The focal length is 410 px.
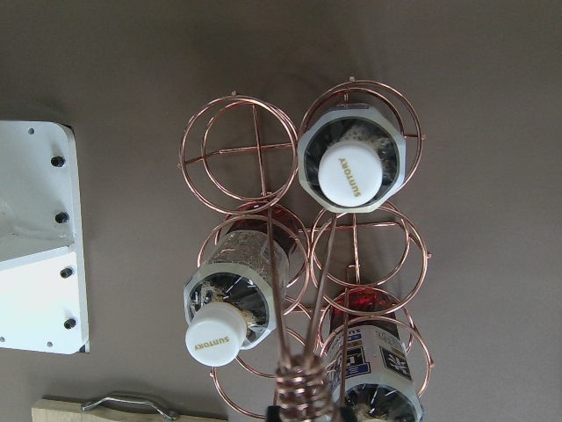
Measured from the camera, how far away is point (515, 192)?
394mm

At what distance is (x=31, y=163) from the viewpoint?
1.405 ft

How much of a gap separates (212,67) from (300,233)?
0.187 meters

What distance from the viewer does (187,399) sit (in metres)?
0.480

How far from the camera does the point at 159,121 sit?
417 mm

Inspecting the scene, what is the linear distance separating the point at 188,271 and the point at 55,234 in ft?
0.486

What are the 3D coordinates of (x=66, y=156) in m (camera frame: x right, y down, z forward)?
(-0.223, -0.058, 0.423)

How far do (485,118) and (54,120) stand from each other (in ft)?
1.421

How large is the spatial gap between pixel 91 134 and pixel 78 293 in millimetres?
176

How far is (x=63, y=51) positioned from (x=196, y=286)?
304 mm

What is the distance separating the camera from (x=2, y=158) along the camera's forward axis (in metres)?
0.431

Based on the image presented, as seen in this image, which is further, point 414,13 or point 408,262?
point 408,262

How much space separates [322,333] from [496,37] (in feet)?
1.085

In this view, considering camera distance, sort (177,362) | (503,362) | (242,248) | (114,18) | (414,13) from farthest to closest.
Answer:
(177,362) → (503,362) → (114,18) → (414,13) → (242,248)

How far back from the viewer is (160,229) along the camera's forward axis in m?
0.441

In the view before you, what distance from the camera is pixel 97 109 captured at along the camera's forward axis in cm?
42.1

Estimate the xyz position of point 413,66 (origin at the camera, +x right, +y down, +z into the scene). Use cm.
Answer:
(12.3, -13.7, 38.1)

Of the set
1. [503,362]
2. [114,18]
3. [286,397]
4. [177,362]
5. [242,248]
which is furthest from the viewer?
[177,362]

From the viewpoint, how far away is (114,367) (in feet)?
1.581

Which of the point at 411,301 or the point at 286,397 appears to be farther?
the point at 411,301

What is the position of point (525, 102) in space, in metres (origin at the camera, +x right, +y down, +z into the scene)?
(0.226, -0.103, 0.377)

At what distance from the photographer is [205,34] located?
15.55 inches
